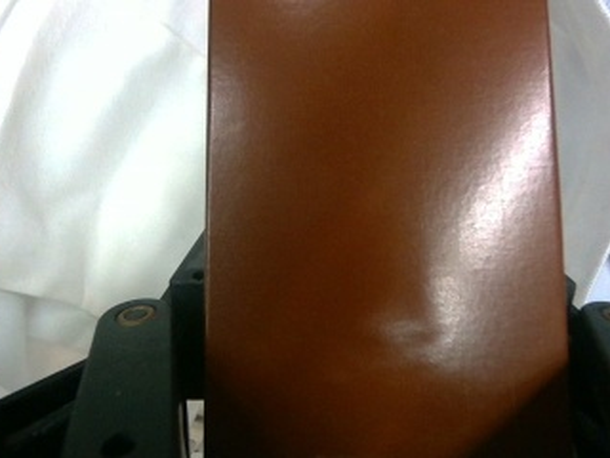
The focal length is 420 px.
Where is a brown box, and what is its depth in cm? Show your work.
Pixel: (382, 220)
Opposite edges: (208, 229), (559, 229)
Span in pixels = 559 - 208 = 351 px
True span ≈ 5.9 cm
Distance = focal length * true span / span in pixels = 420 * 5.9 / 351 = 7.1 cm
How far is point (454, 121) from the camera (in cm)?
7.0
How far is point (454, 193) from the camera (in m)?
0.069
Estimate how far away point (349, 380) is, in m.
0.068
